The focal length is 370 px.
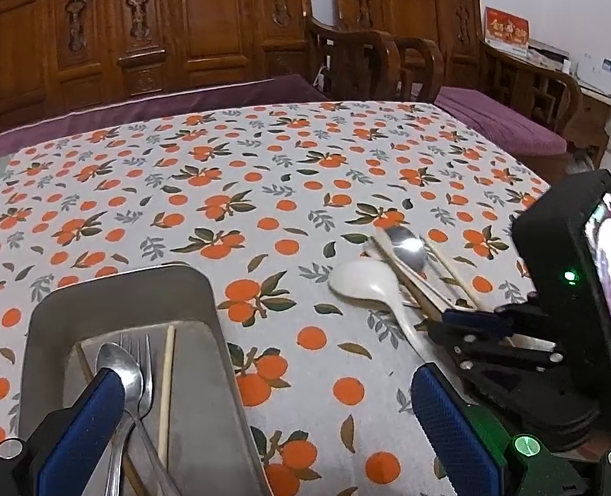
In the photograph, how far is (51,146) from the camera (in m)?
0.520

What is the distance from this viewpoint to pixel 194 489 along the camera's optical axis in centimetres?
17.0

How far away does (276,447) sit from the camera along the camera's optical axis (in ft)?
0.644

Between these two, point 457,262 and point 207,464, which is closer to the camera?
point 207,464

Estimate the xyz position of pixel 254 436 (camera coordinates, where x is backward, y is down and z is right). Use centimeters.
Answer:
(-20.1, 11.2, -2.9)

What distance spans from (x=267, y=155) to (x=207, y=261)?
0.220 m

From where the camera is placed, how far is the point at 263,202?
0.395 meters

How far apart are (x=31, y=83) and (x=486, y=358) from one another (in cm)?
141.3

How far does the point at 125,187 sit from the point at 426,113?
576 mm

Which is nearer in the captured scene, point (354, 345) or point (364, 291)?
point (354, 345)

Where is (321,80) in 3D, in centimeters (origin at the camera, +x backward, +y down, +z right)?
(-112.8, -54.2, 6.2)

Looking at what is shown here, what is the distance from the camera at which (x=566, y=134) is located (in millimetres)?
1104

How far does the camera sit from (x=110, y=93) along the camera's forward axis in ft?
3.433

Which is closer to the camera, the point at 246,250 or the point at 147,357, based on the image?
the point at 147,357

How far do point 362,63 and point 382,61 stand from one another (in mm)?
122

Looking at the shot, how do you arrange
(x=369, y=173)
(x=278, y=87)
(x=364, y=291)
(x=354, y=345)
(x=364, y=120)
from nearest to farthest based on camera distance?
(x=354, y=345) → (x=364, y=291) → (x=369, y=173) → (x=364, y=120) → (x=278, y=87)

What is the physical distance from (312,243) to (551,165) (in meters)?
1.125

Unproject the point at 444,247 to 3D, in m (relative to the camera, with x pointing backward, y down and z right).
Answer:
(-0.356, -0.001, 0.139)

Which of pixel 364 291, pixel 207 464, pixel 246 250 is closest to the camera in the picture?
pixel 207 464

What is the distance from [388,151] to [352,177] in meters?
0.111

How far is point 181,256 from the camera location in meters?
0.321

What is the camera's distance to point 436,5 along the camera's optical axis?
1.249 m

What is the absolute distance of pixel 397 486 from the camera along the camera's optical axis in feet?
0.590
